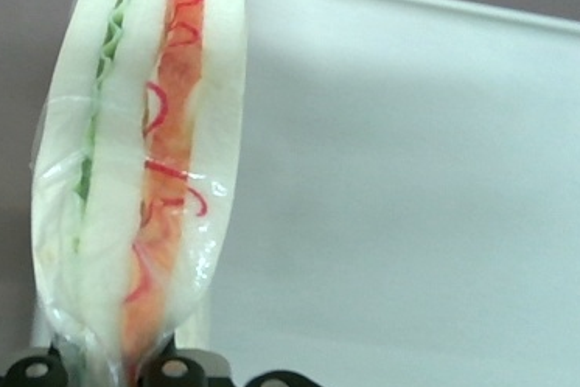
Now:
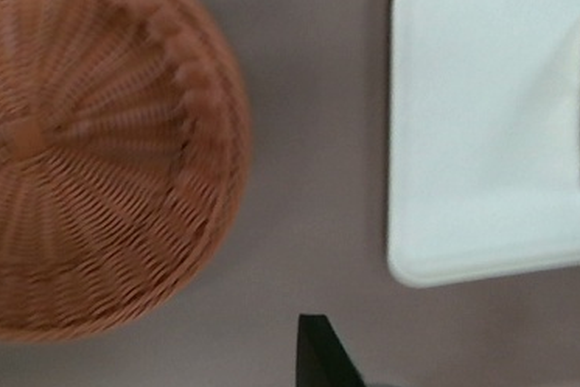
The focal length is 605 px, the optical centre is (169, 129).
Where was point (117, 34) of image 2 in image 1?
out of view
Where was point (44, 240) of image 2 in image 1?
out of view
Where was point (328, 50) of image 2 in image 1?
out of view
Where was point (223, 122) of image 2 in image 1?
out of view
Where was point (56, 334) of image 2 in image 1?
out of view
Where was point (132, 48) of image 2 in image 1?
out of view
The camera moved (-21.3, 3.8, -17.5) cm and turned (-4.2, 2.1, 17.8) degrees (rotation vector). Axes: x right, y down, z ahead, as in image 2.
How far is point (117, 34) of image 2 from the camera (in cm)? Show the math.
Match in image 1: out of view, so can't triangulate
Depth ~ 40.8 cm
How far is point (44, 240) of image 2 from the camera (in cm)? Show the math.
Match in image 1: out of view, so can't triangulate
Depth ~ 45.8 cm
